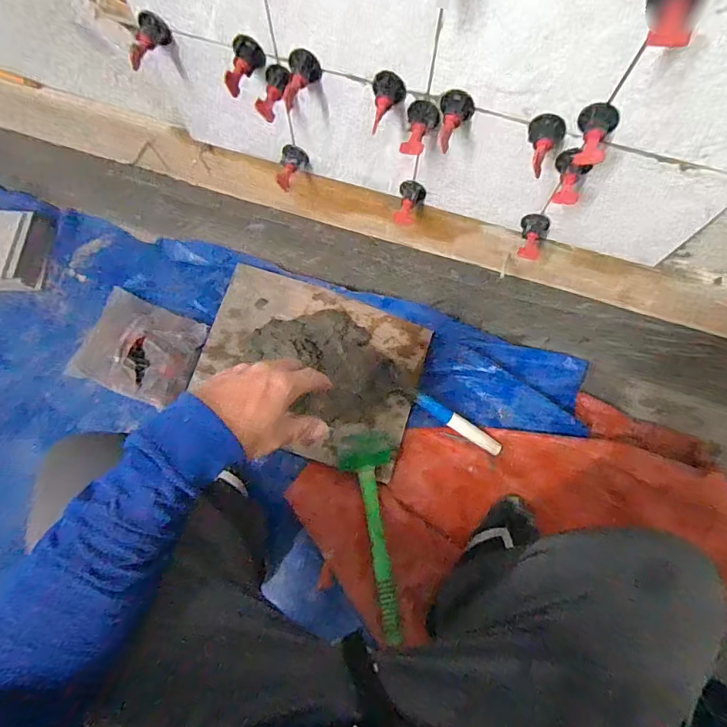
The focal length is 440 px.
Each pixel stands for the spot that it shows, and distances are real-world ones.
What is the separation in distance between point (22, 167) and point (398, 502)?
3.380 feet

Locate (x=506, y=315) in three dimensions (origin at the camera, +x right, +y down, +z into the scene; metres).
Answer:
(0.255, -0.086, 0.792)

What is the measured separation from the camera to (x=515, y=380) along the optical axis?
33.74 inches

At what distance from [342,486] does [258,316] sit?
37.4 cm

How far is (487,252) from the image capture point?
0.604 m

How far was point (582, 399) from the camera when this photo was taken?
87.4 centimetres

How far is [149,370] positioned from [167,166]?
0.383 m

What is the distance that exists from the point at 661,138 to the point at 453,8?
20.6 centimetres

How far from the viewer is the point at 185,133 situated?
581mm

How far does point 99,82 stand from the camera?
0.576 m

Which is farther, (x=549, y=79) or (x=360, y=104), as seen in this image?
(x=360, y=104)

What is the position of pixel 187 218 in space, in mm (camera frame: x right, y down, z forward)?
(-349, -288, 880)

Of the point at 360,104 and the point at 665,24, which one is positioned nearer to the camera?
the point at 665,24

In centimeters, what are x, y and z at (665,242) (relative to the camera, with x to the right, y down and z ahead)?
(33.4, -13.3, 49.0)

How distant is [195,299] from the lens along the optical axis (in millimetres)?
908

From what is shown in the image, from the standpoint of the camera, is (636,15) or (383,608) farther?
(383,608)

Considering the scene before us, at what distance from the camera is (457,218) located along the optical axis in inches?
22.38

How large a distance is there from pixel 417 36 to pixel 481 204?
19.9 cm

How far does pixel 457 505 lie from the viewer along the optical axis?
81.0 centimetres

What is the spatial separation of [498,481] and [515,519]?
73 mm

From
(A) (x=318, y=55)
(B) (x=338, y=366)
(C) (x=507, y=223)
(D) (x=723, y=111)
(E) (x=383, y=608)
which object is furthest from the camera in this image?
(B) (x=338, y=366)

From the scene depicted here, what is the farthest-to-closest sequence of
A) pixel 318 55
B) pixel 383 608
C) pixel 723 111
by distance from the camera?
pixel 383 608
pixel 318 55
pixel 723 111

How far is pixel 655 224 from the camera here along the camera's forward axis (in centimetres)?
47.0
